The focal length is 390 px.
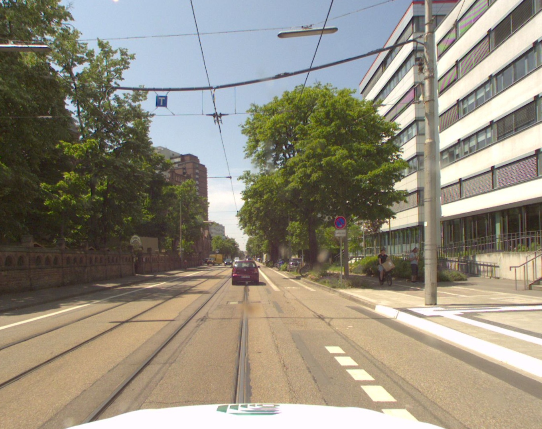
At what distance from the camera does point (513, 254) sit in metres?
19.3

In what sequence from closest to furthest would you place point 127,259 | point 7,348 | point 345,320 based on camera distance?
point 7,348 → point 345,320 → point 127,259

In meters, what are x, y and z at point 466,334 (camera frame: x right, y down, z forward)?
(3.52, 2.16, 7.12)

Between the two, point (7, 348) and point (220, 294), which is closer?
point (7, 348)

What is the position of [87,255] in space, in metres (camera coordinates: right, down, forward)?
(-12.80, 2.82, 25.75)

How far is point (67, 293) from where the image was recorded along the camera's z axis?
718 inches

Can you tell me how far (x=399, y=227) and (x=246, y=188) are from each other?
1727 centimetres

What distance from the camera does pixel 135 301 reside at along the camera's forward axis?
14.1 metres

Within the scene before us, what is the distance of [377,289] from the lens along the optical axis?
1708 centimetres

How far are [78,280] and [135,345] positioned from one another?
2045cm

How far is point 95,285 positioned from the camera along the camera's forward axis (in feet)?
78.7

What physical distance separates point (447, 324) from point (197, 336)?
509 centimetres

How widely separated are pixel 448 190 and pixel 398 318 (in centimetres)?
2700

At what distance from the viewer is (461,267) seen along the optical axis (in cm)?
2370

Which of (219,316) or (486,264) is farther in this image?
(486,264)

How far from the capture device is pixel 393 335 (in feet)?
25.2

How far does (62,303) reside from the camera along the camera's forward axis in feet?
47.0

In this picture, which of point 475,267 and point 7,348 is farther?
point 475,267

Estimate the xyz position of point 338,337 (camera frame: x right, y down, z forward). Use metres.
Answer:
(1.26, 2.33, 7.30)

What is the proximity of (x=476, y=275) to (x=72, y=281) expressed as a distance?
933 inches

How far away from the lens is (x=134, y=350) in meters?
6.22

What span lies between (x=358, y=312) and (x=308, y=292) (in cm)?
657

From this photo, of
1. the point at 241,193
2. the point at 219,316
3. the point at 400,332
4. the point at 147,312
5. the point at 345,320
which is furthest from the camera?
the point at 241,193
